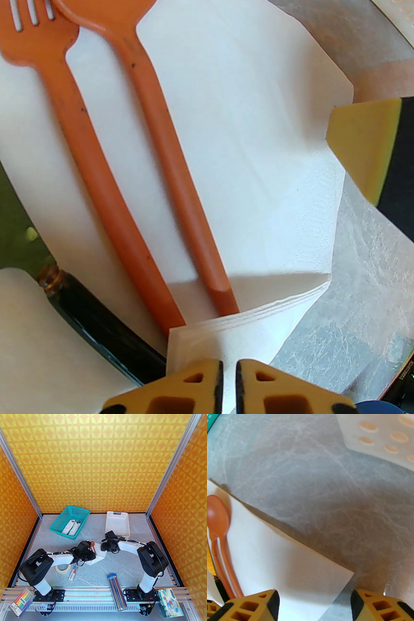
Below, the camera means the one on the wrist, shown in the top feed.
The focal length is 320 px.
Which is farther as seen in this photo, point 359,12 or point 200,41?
point 359,12

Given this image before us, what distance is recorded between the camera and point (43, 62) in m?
0.064

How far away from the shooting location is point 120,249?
0.271 feet

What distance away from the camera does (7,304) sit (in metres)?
0.068

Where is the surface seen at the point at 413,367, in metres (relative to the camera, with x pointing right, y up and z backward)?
(0.271, -0.214, -0.313)

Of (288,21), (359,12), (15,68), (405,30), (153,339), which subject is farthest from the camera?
(405,30)

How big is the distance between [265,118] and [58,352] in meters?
0.105

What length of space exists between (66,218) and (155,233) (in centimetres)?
2.7

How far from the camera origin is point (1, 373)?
66 millimetres

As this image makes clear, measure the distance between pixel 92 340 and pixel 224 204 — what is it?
6.0 centimetres

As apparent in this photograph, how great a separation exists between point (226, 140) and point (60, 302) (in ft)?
0.235

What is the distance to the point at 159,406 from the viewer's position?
0.066 m

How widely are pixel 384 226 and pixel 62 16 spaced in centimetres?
21.4

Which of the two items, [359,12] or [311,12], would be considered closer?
[311,12]

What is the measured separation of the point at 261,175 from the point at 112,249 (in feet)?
0.198

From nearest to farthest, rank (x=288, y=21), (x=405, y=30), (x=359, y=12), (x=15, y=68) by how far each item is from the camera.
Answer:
(x=15, y=68)
(x=288, y=21)
(x=359, y=12)
(x=405, y=30)

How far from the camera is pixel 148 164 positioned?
89 millimetres

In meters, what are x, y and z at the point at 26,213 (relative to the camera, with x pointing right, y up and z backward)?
(-0.044, -0.002, -0.069)

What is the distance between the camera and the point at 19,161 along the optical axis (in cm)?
6.8

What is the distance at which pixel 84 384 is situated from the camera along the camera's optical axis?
0.081 metres

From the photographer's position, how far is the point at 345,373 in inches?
7.44

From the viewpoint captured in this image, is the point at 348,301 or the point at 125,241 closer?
the point at 125,241

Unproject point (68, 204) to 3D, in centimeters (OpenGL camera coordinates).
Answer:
(-3.6, 0.1, -7.7)
